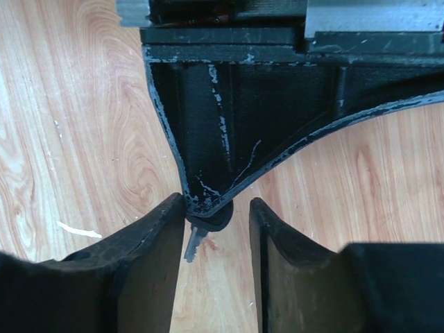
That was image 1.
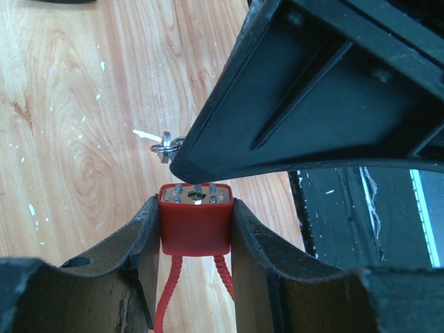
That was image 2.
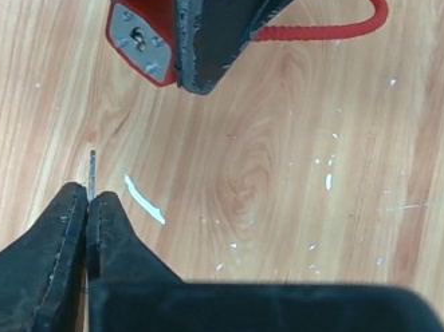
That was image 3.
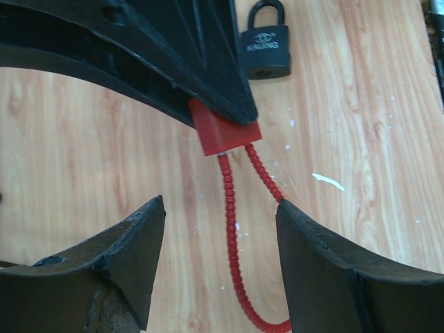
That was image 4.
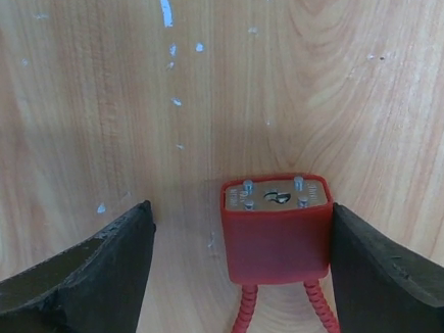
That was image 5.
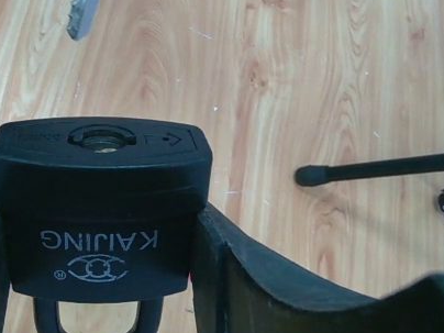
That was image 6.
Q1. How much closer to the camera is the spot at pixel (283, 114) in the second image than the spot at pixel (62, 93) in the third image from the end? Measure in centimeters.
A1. 33.7

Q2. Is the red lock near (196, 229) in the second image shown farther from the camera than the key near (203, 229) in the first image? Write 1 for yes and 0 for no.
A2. 0

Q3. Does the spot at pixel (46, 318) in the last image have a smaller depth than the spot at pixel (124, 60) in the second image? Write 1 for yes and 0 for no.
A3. 1

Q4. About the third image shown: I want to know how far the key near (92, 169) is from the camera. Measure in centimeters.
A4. 31.0

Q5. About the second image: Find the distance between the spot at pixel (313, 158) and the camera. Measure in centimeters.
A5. 11.0

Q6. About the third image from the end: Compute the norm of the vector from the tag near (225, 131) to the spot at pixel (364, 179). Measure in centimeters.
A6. 19.9

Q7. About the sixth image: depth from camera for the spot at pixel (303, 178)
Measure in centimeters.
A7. 42.6

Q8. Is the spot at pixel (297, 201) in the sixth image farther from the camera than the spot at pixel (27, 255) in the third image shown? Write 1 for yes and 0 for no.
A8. 1

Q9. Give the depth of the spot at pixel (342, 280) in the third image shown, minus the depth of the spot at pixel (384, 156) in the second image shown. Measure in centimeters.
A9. 24.8

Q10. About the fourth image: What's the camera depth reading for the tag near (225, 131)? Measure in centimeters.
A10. 14.9

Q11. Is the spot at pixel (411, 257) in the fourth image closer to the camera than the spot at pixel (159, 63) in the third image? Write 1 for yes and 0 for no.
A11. 0

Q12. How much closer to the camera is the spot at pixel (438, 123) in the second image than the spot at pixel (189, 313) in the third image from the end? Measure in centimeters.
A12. 24.7

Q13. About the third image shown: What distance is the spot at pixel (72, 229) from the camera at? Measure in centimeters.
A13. 10.8

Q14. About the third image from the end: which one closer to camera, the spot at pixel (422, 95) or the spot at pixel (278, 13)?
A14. spot at pixel (422, 95)

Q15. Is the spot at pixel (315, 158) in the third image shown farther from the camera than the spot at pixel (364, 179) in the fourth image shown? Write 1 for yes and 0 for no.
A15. 1

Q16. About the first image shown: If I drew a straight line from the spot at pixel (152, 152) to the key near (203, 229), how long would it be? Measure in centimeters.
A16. 9.7

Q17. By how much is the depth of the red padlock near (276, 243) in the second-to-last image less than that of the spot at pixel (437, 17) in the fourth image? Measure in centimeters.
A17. 14.6

